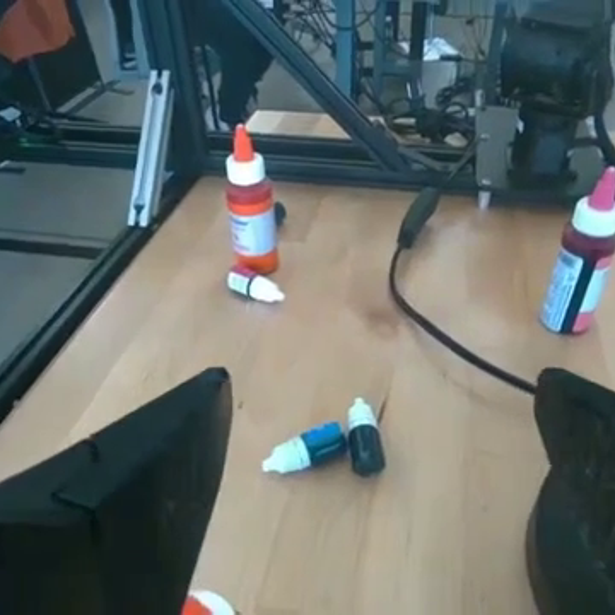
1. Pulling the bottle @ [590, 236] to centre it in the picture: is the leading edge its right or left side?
left
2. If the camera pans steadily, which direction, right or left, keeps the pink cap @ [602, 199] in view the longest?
right
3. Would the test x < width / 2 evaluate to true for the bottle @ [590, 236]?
no
